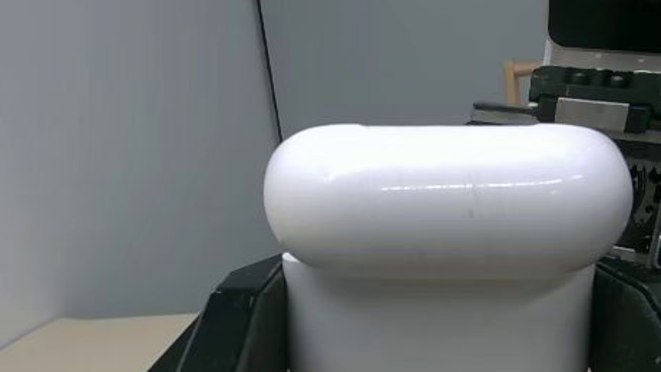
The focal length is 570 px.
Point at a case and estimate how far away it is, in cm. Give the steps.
Position in the image: (445, 283)
Edges: (286, 278), (593, 276)
Size in pixels = sqrt((593 - 286)^2 + (278 - 276)^2) = 307 px
Physical size: about 4.7 cm
Distance = focal length * physical size / size in pixels = 570 * 4.7 / 307 = 8.7 cm
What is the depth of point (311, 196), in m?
0.072
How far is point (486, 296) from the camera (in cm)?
8.5
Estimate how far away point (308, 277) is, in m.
0.086
